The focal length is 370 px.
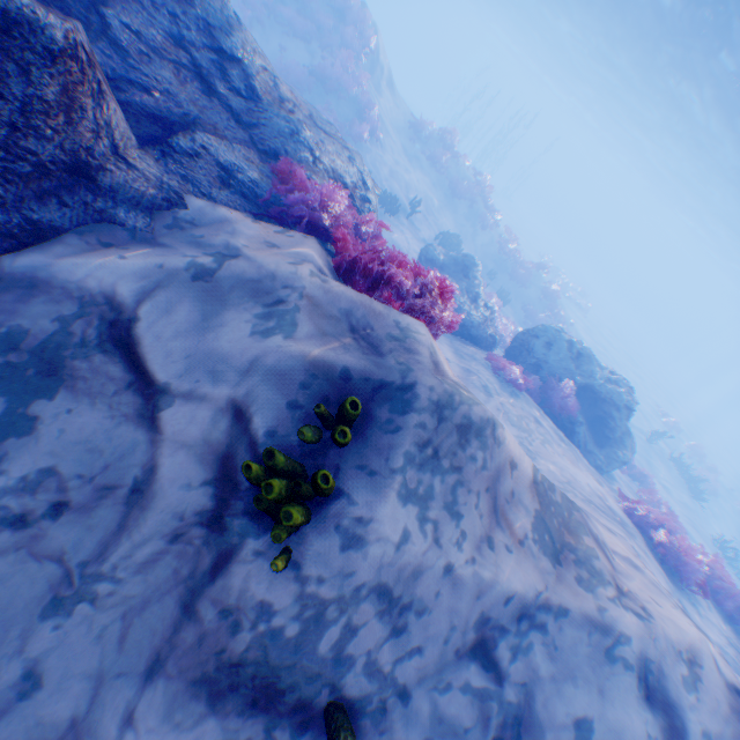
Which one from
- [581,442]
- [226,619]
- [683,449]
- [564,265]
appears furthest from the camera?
[564,265]

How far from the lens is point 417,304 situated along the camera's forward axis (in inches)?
159

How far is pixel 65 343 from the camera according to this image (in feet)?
10.3

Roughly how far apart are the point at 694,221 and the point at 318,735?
203 ft

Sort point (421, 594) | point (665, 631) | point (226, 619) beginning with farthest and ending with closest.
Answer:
point (665, 631) > point (421, 594) > point (226, 619)

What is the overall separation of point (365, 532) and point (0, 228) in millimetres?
4240

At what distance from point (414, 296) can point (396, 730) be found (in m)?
3.90

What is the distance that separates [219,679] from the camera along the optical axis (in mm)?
2699

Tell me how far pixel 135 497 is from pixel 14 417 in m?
1.20

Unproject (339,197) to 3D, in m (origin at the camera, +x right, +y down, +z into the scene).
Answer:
(-0.44, -2.47, 5.29)

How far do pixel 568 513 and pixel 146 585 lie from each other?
4.32 m

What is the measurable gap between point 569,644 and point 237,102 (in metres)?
7.68

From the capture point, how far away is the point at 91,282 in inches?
133

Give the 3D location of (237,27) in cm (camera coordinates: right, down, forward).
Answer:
(-196, -506, 546)

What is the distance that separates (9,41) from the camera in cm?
288

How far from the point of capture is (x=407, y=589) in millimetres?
2926

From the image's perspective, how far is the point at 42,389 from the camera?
301 cm

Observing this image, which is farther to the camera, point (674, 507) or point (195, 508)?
point (674, 507)

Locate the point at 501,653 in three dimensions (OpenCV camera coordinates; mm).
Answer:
(1158, 2504, 3264)

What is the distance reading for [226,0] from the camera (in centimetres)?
537

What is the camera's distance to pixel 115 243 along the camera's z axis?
3.77m

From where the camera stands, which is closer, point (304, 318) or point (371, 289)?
point (304, 318)

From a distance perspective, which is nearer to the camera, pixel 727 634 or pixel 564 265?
pixel 727 634
